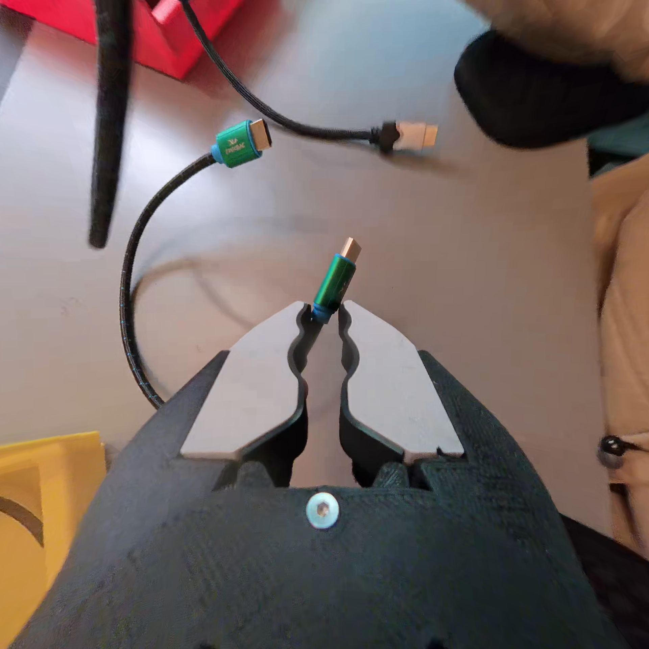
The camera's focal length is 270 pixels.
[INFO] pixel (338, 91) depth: 26.5 centimeters
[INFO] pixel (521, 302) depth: 21.8 centimeters
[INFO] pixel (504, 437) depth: 6.7 centimeters
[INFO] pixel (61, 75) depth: 27.8 centimeters
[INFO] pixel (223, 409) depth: 7.3 centimeters
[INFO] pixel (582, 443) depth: 19.5 centimeters
